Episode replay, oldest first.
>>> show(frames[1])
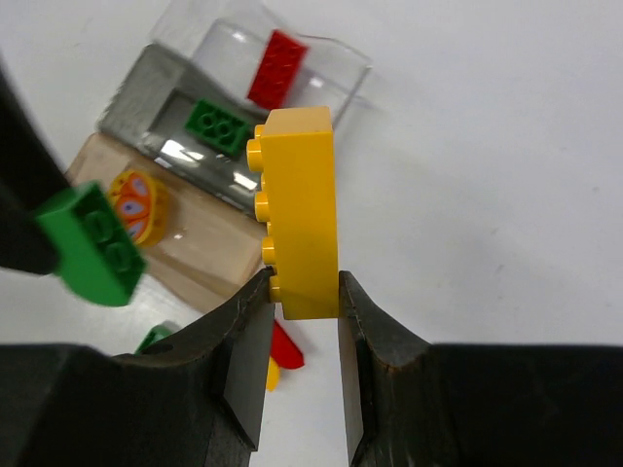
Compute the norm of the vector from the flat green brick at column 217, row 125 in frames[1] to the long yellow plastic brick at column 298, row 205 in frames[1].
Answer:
The distance from the flat green brick at column 217, row 125 in frames[1] to the long yellow plastic brick at column 298, row 205 in frames[1] is 258 millimeters.
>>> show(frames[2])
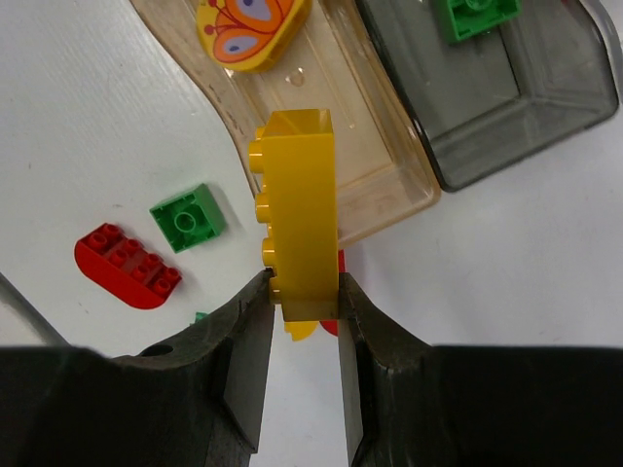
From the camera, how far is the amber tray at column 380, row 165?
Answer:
The distance between the lens and the amber tray at column 380, row 165 is 237 millimeters.
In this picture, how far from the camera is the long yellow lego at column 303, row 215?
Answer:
In this image, the depth of the long yellow lego at column 303, row 215 is roughly 113 millimeters.
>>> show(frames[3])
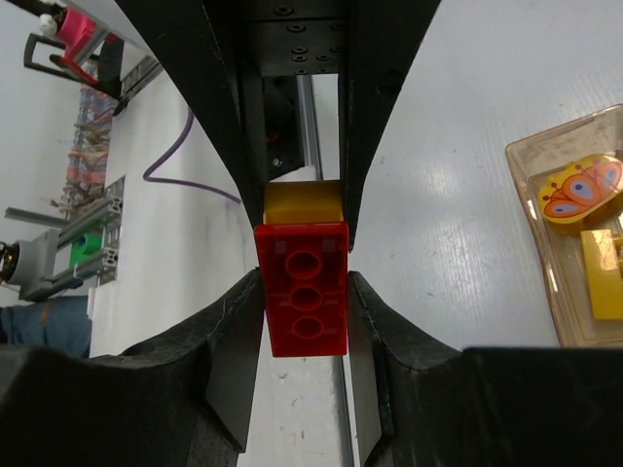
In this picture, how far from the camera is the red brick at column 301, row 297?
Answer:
Judging by eye, the red brick at column 301, row 297 is 144 millimeters from the camera.
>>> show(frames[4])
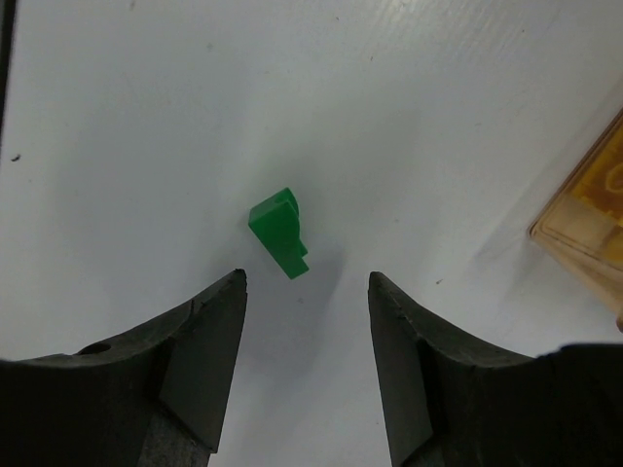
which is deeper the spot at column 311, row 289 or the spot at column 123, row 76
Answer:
Of the pair the spot at column 311, row 289 and the spot at column 123, row 76, the one farther out is the spot at column 311, row 289.
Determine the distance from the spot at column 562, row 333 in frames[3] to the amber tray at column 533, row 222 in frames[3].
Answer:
The real-world distance between the spot at column 562, row 333 in frames[3] and the amber tray at column 533, row 222 in frames[3] is approximately 93 millimeters.
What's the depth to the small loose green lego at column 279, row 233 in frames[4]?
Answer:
The small loose green lego at column 279, row 233 in frames[4] sits 156 millimeters from the camera.
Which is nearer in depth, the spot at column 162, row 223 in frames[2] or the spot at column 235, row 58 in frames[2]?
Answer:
Looking at the spot at column 162, row 223 in frames[2] and the spot at column 235, row 58 in frames[2], the camera sits closer to the spot at column 235, row 58 in frames[2].
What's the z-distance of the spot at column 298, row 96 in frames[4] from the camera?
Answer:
The distance between the camera and the spot at column 298, row 96 in frames[4] comes out to 146 millimeters.
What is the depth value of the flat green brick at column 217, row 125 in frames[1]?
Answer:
From where the picture was taken, the flat green brick at column 217, row 125 in frames[1] is about 338 millimeters away.
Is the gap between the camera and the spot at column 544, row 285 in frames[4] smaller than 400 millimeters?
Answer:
Yes
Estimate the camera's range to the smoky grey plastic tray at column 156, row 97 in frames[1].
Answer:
From where the picture was taken, the smoky grey plastic tray at column 156, row 97 in frames[1] is about 339 millimeters away.
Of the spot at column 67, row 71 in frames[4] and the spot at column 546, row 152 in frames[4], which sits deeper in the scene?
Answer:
Between the spot at column 67, row 71 in frames[4] and the spot at column 546, row 152 in frames[4], the object deeper in the scene is the spot at column 546, row 152 in frames[4].
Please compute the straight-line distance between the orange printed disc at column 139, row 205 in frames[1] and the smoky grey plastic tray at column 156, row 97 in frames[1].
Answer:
The actual distance between the orange printed disc at column 139, row 205 in frames[1] and the smoky grey plastic tray at column 156, row 97 in frames[1] is close to 101 millimeters.
